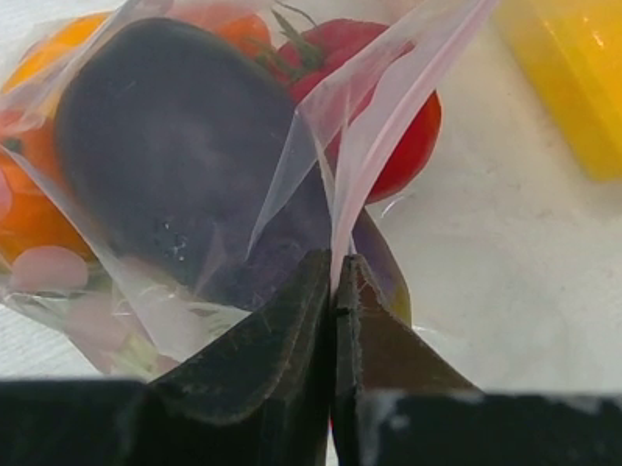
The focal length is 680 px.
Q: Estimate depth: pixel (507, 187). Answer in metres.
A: 0.394
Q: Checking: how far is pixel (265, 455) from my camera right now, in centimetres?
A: 5.9
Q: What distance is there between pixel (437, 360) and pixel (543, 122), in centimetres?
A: 35.0
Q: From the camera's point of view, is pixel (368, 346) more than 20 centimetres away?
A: nope
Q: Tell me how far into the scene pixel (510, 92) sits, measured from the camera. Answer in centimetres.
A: 40.3
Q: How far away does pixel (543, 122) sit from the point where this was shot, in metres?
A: 0.403
